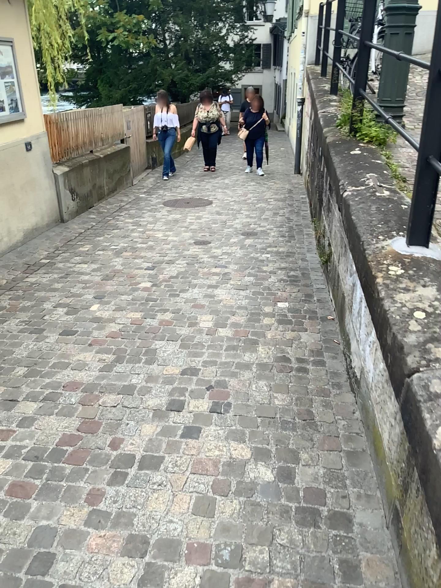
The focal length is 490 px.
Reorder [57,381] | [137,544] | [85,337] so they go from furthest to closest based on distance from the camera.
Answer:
[85,337] > [57,381] > [137,544]

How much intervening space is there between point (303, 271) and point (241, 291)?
27.4 inches

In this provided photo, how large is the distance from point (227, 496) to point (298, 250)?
3.17 m

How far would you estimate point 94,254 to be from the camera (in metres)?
4.73

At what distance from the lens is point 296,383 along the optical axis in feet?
8.37

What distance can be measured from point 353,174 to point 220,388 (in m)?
1.45

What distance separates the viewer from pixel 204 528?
66.8 inches

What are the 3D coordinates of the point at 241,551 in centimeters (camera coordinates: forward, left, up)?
(161, -7, -87)

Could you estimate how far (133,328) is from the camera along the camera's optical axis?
319 centimetres

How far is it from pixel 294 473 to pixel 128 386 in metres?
1.00

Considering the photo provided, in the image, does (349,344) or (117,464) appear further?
(349,344)

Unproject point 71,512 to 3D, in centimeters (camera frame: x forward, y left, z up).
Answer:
(177, 54, -81)

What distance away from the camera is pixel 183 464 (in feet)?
6.56

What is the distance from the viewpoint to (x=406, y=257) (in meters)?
1.88

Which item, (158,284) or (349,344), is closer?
(349,344)

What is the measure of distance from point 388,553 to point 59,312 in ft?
8.49

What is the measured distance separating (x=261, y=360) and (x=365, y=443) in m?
0.83

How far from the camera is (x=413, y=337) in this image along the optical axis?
1468 millimetres

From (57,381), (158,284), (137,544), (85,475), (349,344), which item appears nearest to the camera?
(137,544)

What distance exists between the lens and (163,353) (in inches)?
113

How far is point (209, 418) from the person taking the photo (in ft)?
7.50

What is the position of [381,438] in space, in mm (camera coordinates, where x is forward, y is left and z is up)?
(1984, -656, -613)
